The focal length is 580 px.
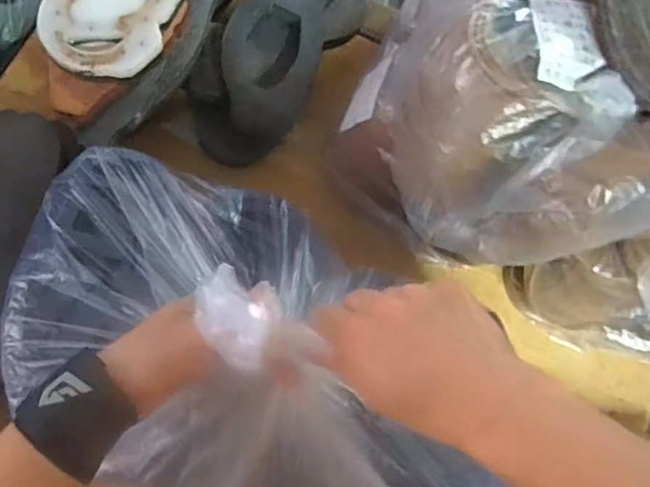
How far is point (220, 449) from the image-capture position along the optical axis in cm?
37.6

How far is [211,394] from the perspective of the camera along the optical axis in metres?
0.373

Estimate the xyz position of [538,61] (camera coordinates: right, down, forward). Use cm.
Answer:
(12.7, -11.2, 39.1)

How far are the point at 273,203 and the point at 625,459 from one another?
276 millimetres

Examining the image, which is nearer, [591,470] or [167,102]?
[591,470]

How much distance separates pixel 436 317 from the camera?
29.5cm

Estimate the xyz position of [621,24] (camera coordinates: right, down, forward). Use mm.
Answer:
(175, -133, 396)

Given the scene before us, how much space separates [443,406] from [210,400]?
0.530 ft

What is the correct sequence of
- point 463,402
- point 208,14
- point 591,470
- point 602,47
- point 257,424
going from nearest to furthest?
point 591,470
point 463,402
point 257,424
point 602,47
point 208,14

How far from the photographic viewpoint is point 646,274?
0.456 metres

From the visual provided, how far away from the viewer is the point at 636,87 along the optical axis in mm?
399

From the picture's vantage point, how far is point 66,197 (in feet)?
1.343

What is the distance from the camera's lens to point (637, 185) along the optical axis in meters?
0.394

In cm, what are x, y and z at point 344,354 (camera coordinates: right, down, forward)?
(0.8, 5.8, 30.3)

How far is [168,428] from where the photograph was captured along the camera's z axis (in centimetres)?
37.5

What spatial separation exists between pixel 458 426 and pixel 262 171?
367 mm

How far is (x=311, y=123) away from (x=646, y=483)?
18.32 inches

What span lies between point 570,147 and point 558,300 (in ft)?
0.624

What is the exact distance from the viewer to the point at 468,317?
11.80 inches

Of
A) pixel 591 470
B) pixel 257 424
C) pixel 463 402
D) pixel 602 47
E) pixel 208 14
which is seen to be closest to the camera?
pixel 591 470

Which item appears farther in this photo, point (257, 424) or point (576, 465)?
point (257, 424)

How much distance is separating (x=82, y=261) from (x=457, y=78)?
0.937ft

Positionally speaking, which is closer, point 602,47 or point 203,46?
point 602,47
